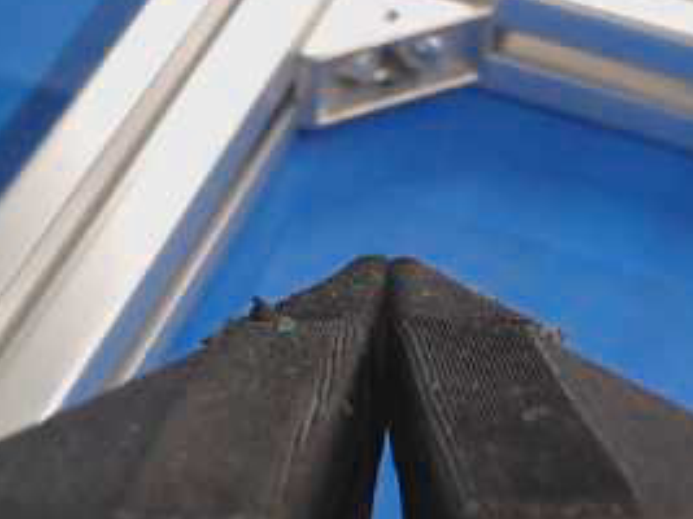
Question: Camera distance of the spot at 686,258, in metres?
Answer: 0.310 m.

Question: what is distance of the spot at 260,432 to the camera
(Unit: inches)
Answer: 3.7 in.

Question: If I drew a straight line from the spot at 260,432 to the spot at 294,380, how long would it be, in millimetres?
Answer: 13 mm.

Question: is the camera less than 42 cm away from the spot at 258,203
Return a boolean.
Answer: True

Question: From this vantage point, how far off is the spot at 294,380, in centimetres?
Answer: 10.7 cm.

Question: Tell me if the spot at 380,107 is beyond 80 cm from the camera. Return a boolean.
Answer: False

